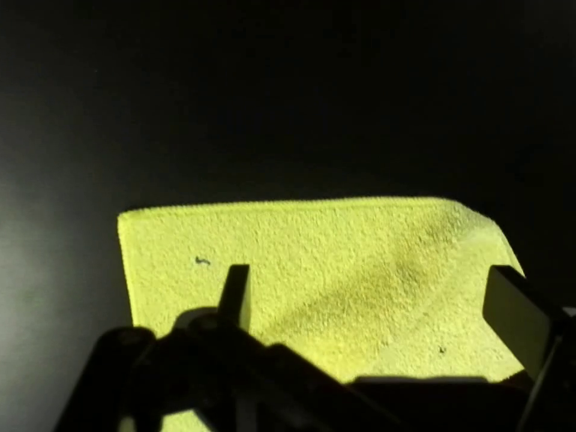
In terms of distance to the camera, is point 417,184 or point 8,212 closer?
point 8,212

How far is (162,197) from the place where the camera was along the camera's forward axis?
25.4 cm

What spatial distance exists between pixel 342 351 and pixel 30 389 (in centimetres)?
20.1

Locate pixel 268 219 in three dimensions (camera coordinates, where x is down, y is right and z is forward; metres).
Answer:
(0.002, -0.012, 0.266)

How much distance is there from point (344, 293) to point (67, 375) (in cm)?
18.3

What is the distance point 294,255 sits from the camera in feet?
0.904

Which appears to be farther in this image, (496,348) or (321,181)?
(496,348)

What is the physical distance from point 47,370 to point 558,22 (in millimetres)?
373

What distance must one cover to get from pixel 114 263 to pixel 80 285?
0.025m

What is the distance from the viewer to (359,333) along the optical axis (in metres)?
0.299

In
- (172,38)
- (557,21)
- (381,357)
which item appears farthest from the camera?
(381,357)

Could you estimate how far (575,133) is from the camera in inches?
11.25

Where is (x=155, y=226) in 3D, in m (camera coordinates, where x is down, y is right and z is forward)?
(0.006, -0.077, 0.257)

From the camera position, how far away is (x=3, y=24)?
21.1 centimetres

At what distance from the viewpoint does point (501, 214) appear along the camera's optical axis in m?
0.295

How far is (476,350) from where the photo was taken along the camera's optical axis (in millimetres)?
322

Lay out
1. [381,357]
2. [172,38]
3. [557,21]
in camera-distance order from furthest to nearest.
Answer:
[381,357] > [557,21] > [172,38]

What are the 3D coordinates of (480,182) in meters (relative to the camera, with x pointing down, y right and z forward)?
(-0.022, 0.124, 0.285)

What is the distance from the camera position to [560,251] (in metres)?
0.312

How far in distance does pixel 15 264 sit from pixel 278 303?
0.156 m

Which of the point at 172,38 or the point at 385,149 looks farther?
the point at 385,149

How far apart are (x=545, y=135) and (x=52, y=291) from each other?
1.047 feet

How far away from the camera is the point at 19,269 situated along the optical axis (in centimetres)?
25.3
